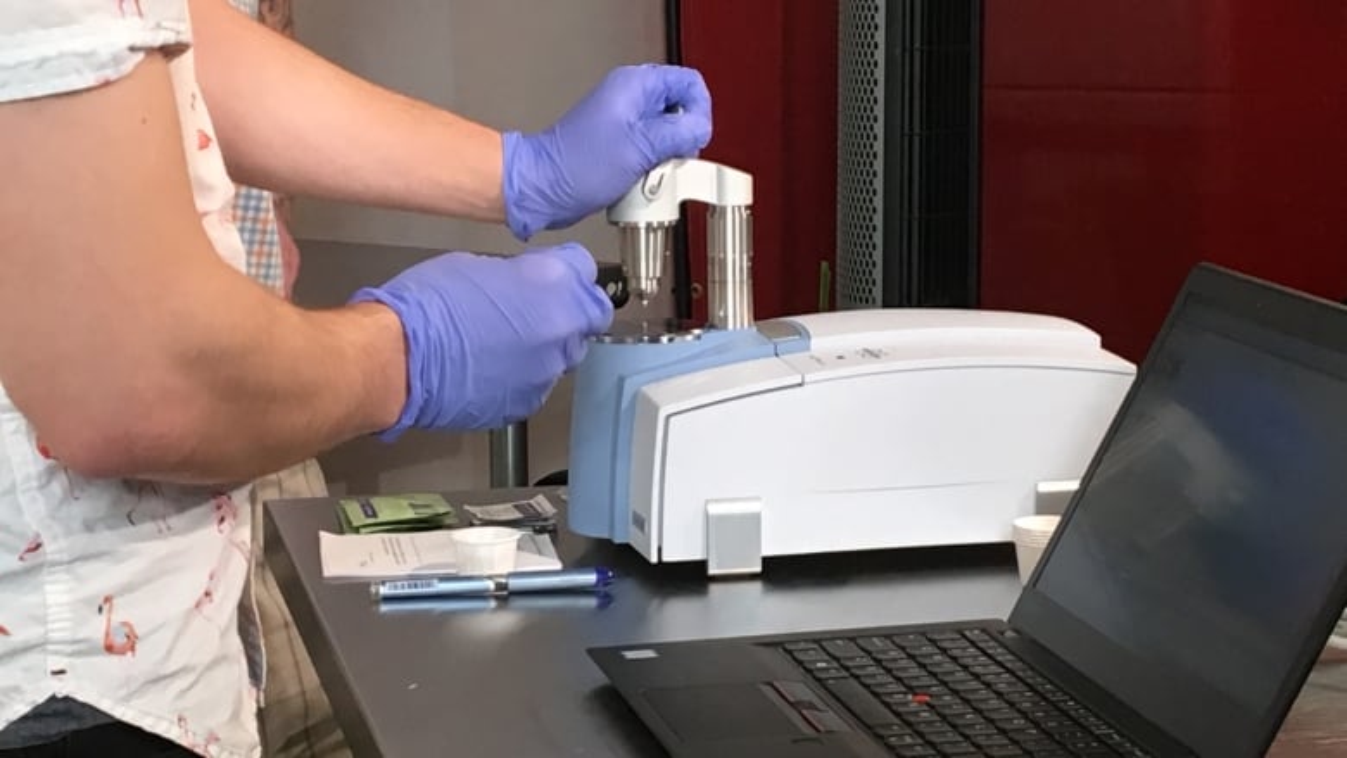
> Where along the depth axis is the purple nitrile glove at (489, 334), counting from the camera? Reply in plain English.
From the look of it, the purple nitrile glove at (489, 334) is 1.48 m from the camera.
> does the camera sit more than 1 m from the laptop touchpad at (720, 712)
Yes or no?
yes
> Quick one: depth of the blue pen at (494, 584)? Reply in plain English.
Relative to the camera, the blue pen at (494, 584) sits at a depth of 1.56 m.
> depth from camera for the spot at (1078, 627)
Reply in plain English.
The distance from the camera to the spot at (1078, 627) is 1.39 m.
